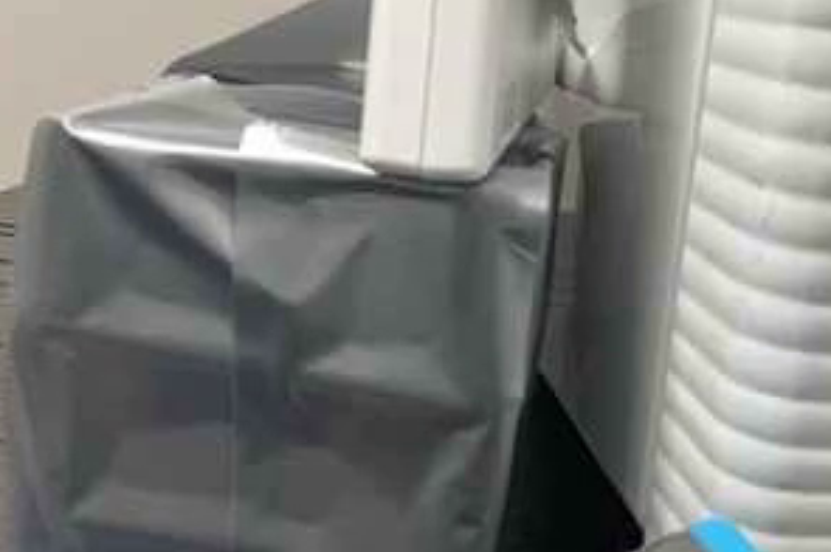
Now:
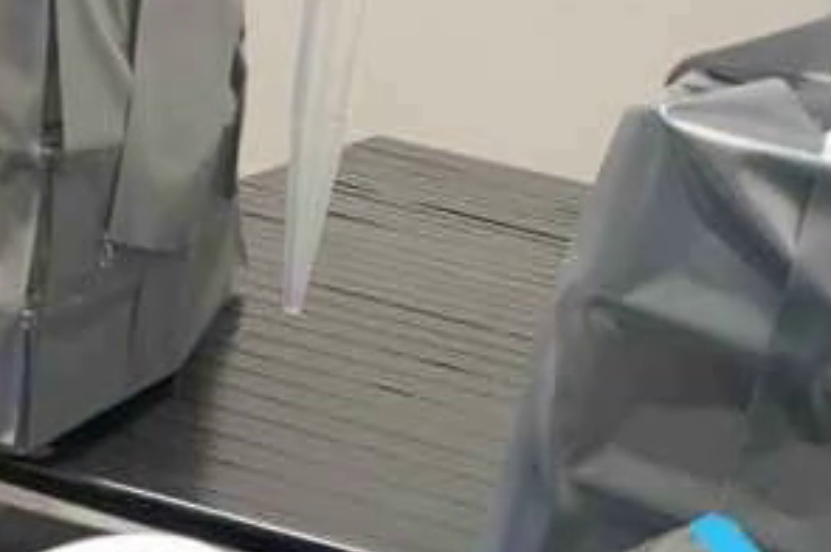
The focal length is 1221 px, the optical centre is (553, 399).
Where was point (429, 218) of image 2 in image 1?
hidden
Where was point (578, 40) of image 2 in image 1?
hidden
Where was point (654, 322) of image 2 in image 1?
[115, 344]
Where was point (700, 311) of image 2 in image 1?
[158, 326]
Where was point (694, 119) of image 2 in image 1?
[105, 127]
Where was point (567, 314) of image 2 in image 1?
[23, 348]
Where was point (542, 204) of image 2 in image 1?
hidden
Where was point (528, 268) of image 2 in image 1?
hidden
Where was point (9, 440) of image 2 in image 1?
out of view
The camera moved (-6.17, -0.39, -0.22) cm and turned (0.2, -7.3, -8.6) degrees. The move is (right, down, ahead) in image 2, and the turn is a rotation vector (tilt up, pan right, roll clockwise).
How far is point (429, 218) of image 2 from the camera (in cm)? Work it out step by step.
Same point in image 1: hidden, so can't triangulate
Estimated depth ≈ 57.6 cm
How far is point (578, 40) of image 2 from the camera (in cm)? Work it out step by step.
Same point in image 1: hidden, so can't triangulate
Estimated depth ≈ 71.2 cm
